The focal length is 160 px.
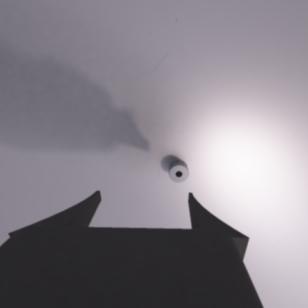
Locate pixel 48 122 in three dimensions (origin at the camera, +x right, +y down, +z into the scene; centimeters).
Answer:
(-10.7, -3.3, 17.1)

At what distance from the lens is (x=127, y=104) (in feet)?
0.52

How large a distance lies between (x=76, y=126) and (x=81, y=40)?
0.255 feet

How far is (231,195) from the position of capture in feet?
0.61

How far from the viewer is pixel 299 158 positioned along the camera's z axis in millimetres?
163

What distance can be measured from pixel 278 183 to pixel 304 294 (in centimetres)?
23.2

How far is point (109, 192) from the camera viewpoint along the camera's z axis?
0.20 meters

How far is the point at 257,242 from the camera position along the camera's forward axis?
8.21 inches

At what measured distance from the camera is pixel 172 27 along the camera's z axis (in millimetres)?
133

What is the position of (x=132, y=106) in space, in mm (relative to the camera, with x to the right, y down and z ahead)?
(-21, -47, 159)

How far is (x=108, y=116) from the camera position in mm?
164

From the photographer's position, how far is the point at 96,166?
0.606 ft

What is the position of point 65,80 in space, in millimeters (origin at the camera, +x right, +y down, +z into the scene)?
(-82, -69, 156)

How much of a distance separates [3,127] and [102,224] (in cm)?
15.3

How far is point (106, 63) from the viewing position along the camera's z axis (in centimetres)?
14.8
